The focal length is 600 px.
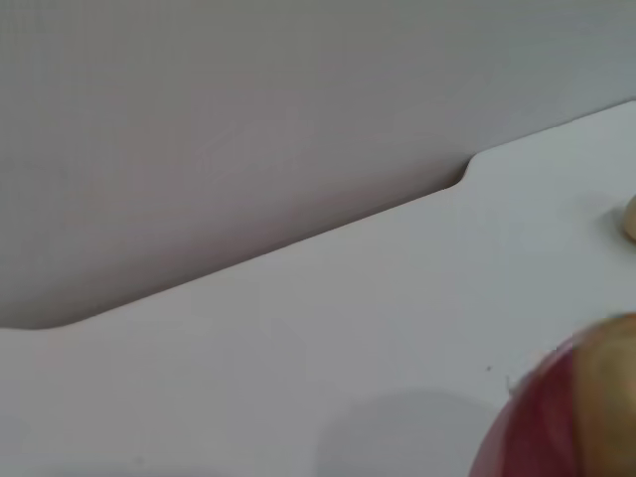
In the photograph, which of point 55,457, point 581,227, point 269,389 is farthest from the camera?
point 581,227

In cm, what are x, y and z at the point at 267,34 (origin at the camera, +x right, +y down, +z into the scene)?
(-2.2, -10.3, 30.3)

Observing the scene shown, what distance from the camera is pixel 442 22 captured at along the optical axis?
37.5cm

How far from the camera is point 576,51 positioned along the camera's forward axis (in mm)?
498

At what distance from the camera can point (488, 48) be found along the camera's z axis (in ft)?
1.385

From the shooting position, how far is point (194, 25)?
0.276 meters

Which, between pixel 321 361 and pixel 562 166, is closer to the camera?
pixel 321 361

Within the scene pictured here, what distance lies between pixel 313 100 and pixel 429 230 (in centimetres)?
13.8

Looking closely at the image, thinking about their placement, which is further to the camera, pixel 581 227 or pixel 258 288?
pixel 581 227

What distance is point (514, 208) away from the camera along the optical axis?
1.546 ft

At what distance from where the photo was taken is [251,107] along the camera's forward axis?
0.330 meters

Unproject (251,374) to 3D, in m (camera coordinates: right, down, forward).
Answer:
(-0.032, 0.071, 0.324)

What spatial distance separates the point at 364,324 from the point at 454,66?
189 mm

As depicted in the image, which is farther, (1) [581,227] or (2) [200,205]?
(1) [581,227]

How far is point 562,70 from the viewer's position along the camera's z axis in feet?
1.660

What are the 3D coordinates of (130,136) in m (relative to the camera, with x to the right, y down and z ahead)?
(-0.088, -0.051, 0.297)

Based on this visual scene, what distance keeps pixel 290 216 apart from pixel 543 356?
184 millimetres

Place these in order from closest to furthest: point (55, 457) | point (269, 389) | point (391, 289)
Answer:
point (55, 457), point (269, 389), point (391, 289)

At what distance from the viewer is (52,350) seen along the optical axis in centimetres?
31.5

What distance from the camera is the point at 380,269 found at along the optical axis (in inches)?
15.66

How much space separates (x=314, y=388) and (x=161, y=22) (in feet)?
0.642

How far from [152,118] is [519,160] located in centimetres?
33.9

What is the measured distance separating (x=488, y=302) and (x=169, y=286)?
8.14 inches
